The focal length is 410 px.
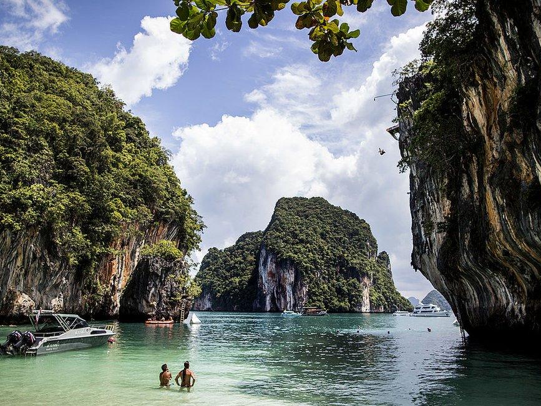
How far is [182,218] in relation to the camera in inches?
1857

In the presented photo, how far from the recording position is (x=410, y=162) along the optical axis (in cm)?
2414

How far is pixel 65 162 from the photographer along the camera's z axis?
33131 mm

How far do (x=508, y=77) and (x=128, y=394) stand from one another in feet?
41.9

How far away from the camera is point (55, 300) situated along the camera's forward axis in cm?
3086

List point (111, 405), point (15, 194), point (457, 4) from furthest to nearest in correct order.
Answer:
point (15, 194) > point (457, 4) > point (111, 405)

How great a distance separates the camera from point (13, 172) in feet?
90.3

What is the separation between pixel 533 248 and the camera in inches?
484

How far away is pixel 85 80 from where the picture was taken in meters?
47.1

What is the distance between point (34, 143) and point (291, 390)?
90.5ft

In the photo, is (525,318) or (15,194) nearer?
(525,318)

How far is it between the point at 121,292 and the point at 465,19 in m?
35.4

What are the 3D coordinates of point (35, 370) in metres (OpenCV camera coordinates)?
(-7.25, 5.15, 12.84)

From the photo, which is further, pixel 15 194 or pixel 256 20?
pixel 15 194

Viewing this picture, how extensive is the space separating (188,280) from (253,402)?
34283mm

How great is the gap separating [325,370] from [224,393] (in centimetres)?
488

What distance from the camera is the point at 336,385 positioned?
11.5 metres

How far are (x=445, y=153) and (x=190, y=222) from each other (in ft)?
123

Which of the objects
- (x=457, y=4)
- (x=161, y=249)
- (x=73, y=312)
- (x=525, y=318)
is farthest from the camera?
(x=161, y=249)

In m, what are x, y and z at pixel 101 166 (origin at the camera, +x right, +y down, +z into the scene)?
(-15.03, -3.24, 36.96)

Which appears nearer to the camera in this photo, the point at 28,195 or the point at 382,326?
the point at 28,195

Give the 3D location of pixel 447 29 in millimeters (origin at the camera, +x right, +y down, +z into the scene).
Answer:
(5805, -5671, 13515)

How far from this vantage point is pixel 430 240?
901 inches
